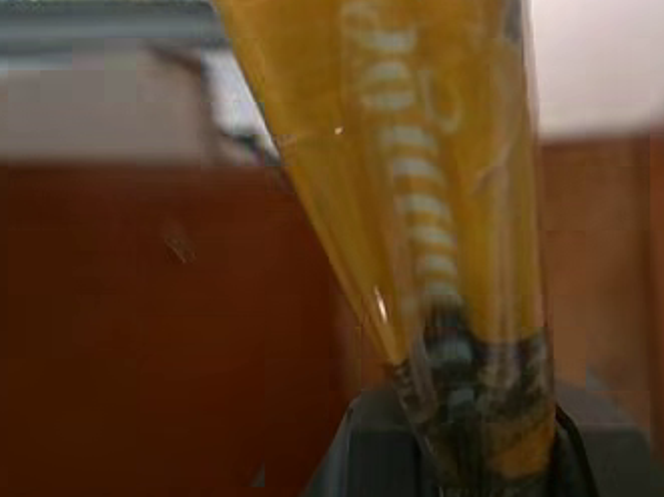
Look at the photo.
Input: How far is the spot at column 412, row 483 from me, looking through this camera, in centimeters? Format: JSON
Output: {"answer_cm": 6.8}
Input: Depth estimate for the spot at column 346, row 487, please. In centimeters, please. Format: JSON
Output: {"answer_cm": 6.9}
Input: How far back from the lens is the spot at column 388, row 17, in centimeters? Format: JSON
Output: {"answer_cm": 6.7}
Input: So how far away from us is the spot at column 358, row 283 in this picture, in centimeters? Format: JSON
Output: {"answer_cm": 7.2}
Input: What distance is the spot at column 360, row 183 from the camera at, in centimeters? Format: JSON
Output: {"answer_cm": 6.9}
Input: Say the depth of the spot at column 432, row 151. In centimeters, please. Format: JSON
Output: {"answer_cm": 6.8}
